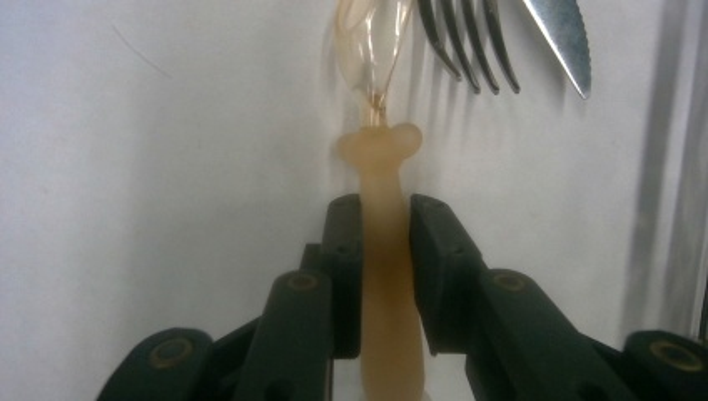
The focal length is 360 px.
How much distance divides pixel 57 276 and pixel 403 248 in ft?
0.34

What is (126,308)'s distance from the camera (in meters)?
0.11

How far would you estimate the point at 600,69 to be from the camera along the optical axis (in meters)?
0.11

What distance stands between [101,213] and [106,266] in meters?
0.02

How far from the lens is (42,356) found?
110mm

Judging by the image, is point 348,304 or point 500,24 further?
point 500,24

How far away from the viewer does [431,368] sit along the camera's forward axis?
0.348 feet

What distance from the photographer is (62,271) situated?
0.11m

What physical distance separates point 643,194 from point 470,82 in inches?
2.59

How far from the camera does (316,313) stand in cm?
5.9

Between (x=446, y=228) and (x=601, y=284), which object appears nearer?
(x=446, y=228)

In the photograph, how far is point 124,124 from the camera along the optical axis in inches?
4.23

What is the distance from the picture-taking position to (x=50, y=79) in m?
0.11

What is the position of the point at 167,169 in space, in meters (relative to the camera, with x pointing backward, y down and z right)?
(-0.108, -0.009, -0.056)

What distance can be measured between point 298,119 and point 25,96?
80mm

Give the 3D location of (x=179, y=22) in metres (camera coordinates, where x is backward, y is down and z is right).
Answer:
(-0.107, -0.053, -0.052)

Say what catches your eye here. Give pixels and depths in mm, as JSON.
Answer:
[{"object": "translucent plastic spoon", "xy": [384, 243], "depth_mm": 89}]
